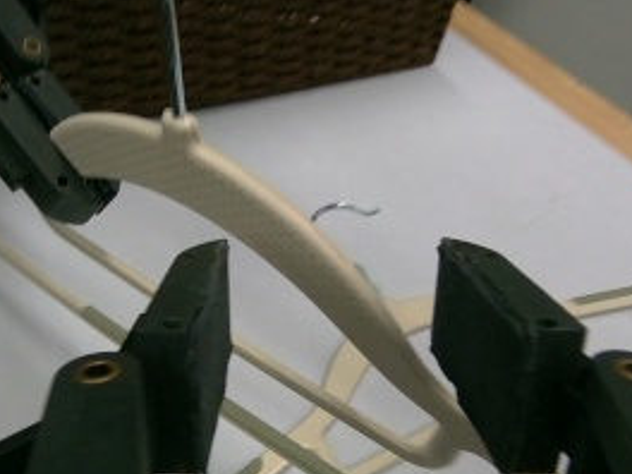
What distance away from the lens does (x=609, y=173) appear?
40.2 centimetres

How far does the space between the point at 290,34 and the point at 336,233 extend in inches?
6.12

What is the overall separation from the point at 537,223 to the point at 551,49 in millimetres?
1334

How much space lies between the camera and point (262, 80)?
0.388 m

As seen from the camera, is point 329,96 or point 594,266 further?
point 329,96

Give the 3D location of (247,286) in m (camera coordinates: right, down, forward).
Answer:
(-0.038, 0.027, 0.285)

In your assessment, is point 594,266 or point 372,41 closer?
point 594,266

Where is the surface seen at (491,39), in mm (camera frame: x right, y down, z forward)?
(186, -210, 566)

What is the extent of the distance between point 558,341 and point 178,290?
0.057 metres

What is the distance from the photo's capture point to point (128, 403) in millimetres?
60

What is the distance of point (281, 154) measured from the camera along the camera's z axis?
36.5cm

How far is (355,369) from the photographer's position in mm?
256

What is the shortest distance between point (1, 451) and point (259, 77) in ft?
1.168

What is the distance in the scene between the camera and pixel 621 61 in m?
1.361

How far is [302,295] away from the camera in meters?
0.285

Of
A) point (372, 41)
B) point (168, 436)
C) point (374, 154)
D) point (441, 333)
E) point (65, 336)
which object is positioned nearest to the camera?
point (168, 436)

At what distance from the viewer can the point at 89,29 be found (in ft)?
1.004

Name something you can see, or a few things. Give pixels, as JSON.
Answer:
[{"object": "wire hook", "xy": [168, 34]}, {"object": "raised hanger", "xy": [262, 231]}]
